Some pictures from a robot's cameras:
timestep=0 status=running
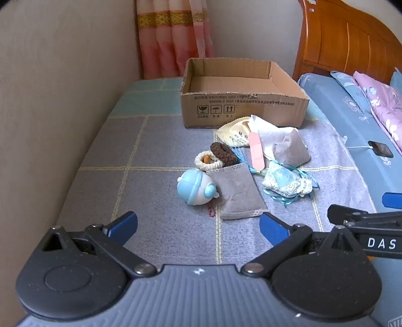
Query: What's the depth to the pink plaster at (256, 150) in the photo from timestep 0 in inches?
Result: 11.9
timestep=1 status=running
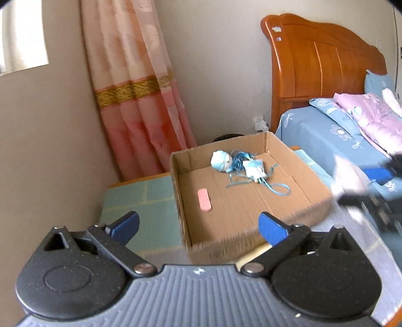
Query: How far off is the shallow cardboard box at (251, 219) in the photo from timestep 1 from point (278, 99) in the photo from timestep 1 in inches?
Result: 36.1
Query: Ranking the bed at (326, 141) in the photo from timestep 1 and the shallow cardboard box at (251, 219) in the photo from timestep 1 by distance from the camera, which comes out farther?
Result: bed
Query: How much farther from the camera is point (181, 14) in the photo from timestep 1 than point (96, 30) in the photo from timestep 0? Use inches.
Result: 17.2
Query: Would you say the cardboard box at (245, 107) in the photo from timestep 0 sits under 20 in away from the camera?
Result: Yes.
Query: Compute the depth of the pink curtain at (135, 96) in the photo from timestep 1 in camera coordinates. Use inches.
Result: 23.0
